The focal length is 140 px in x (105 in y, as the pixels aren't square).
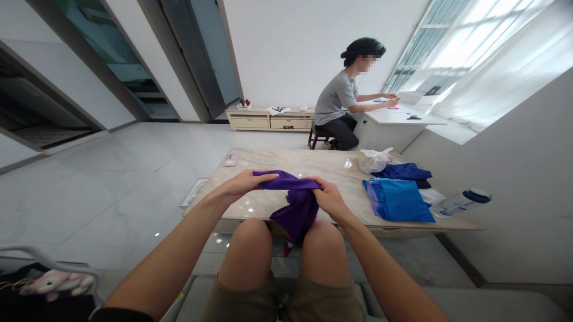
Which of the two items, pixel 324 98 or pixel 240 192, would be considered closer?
pixel 240 192

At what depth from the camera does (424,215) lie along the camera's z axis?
61.7 centimetres

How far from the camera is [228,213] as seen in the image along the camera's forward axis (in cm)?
271.7

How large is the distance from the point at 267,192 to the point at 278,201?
95 millimetres

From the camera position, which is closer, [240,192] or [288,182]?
[240,192]

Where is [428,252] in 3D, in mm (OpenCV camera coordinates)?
(909, 766, 878)

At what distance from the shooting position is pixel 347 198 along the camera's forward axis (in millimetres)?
716

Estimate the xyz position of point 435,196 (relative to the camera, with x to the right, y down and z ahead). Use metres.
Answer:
(0.769, 0.235, 0.708)

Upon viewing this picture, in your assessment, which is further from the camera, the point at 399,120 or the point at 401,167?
the point at 399,120

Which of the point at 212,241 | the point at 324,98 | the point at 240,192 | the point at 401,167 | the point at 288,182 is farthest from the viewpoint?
the point at 324,98

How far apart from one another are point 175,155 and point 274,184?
6.899 feet

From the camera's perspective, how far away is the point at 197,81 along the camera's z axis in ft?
7.662

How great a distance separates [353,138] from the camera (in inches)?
50.91

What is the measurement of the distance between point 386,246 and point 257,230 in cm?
107.3

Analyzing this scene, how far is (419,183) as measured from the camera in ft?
2.592

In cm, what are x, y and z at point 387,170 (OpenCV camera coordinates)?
(63.6, 7.4, 85.7)

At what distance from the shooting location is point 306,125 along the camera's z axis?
7.244 ft

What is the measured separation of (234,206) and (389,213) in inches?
109.14

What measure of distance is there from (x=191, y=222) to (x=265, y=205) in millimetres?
444

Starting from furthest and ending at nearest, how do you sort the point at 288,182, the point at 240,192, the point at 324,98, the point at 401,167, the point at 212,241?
the point at 324,98
the point at 212,241
the point at 401,167
the point at 288,182
the point at 240,192

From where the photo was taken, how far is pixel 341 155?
40.70 inches

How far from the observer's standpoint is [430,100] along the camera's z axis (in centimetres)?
173.7

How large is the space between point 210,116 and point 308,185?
3287 millimetres
